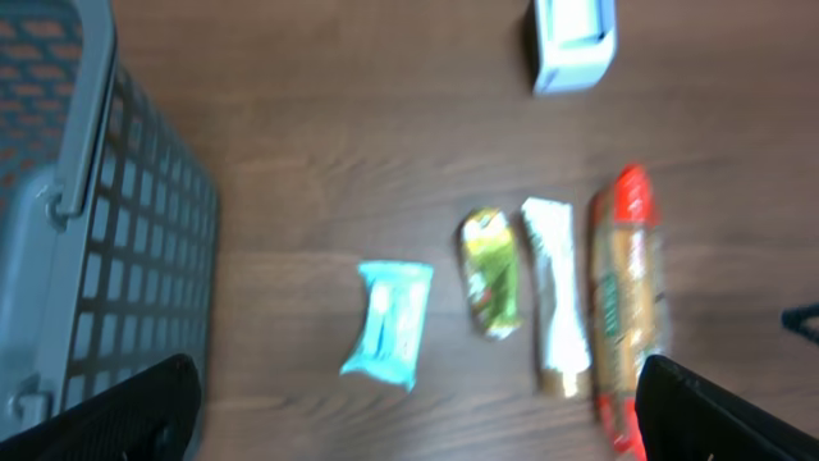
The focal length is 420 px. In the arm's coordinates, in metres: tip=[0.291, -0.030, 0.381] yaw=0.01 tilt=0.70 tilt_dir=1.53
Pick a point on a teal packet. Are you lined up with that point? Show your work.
Teal packet: at (381, 359)
Spot straight below the gripper: (395, 344)
Offset right in the image ≈ -0.015 m
Offset up in the image ≈ -0.016 m
Image right, in the arm's axes = (cos(yaw), sin(yaw)) = (cos(0.01), sin(0.01)) = (1.000, 0.010)
Image up, in the arm's axes = (-sin(yaw), cos(yaw)) = (-0.010, 1.000)
Move = offset right × image right + offset up × image up = -0.015 × (1.000, 0.010) + (-0.016) × (-0.010, 1.000) = (-0.015, -0.016) m
Goal = tip + move = (0.291, -0.030) + (-0.015, -0.016) = (0.276, -0.046) m
Length of the move = √((-0.015)² + (-0.016)²) = 0.022 m
Lined up (within 0.02 m)? 0.022 ≥ 0.02, so no
